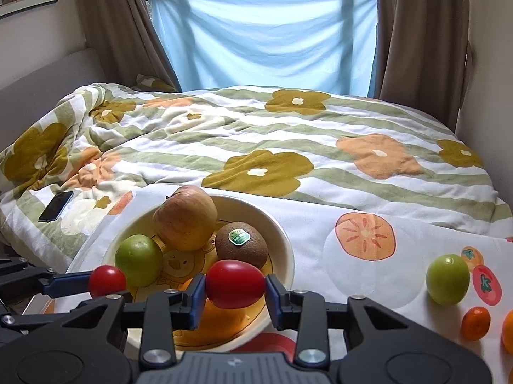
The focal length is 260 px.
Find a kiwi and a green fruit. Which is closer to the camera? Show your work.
Kiwi: pixel (252, 251), depth ≈ 24.6 cm
Green fruit: pixel (446, 273), depth ≈ 19.5 cm
Compare the depths: 19.5 < 24.6
Closer: green fruit
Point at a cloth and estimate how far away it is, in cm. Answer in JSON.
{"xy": [421, 35], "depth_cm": 79.0}
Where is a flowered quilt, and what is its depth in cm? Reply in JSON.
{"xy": [362, 153], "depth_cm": 72.9}
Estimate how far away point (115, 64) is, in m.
1.377
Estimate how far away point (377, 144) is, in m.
0.769
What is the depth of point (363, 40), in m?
1.073
